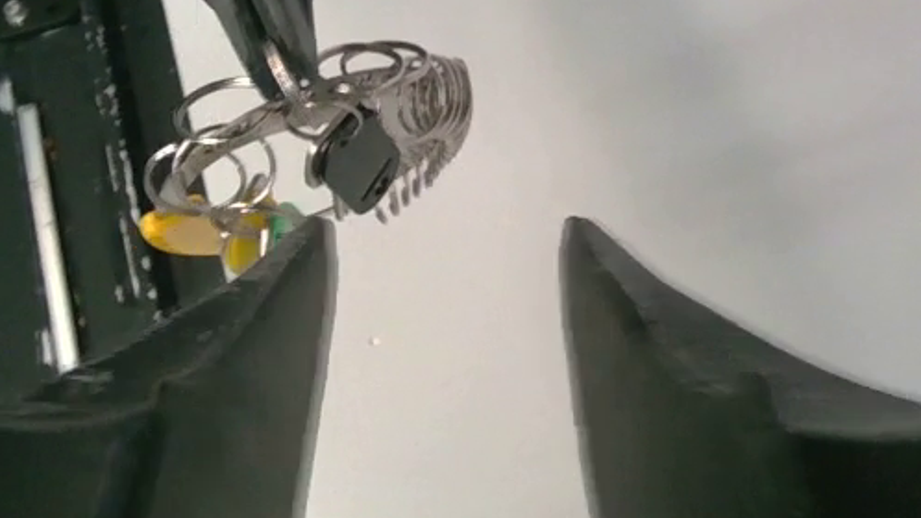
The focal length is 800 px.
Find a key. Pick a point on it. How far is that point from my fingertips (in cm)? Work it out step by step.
Where the fingertips would meet: at (444, 234), depth ≈ 14.9 cm
Key: at (357, 150), depth ≈ 17.8 cm
Ahead = object depth - fingertip depth = 17.8 - 14.9 = 2.9 cm
Right of the fingertips ≈ -2.0 cm
Down from the fingertips ≈ -1.5 cm
Total distance = sqrt(ahead^2 + right^2 + down^2) = sqrt(2.9^2 + (-2.0)^2 + (-1.5)^2) = 3.8 cm
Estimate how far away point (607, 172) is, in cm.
46.8
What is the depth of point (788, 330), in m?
0.438
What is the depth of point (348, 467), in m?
0.418
